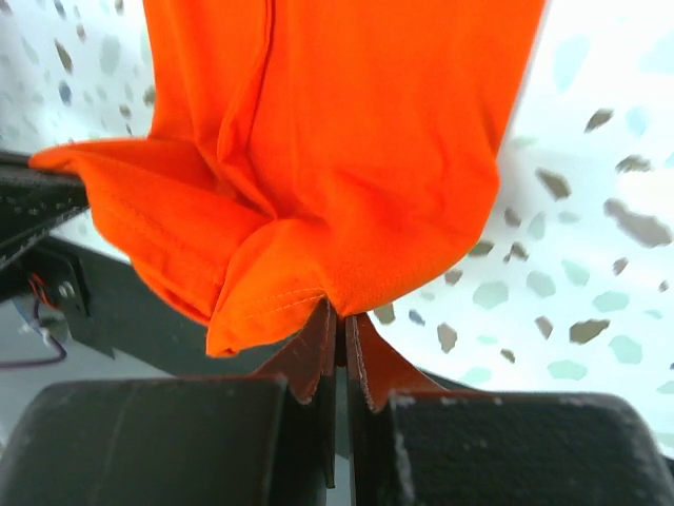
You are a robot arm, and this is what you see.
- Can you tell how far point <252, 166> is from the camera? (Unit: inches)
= 9.4
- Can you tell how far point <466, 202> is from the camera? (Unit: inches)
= 7.5
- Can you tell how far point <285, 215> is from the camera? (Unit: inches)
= 9.0
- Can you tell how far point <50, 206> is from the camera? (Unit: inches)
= 7.1
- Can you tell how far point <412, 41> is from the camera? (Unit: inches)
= 7.1
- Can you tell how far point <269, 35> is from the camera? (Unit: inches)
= 8.1
